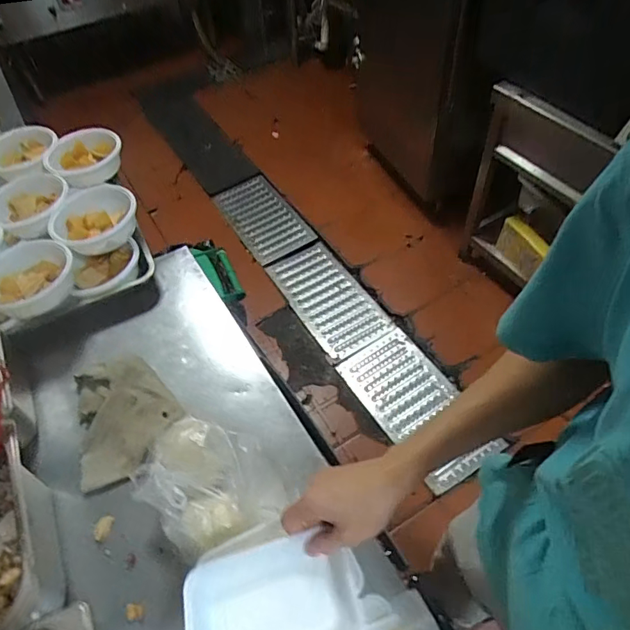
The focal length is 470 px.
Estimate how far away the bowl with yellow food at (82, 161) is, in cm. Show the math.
Edges: (43, 159), (121, 159)
Actual size ≈ 18.7 cm
Size in the image = 121 - 43 = 78 px
Depth = focal length × actual size / size in the image = 470 × 18.7 / 78 = 112.7 cm
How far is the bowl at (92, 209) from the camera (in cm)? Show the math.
Edges: (48, 223), (136, 222)
Actual size ≈ 17.8 cm
Size in the image = √((136 - 48)² + (223 - 222)²) = 88 px
Depth = focal length × actual size / size in the image = 470 × 17.8 / 88 = 95.1 cm
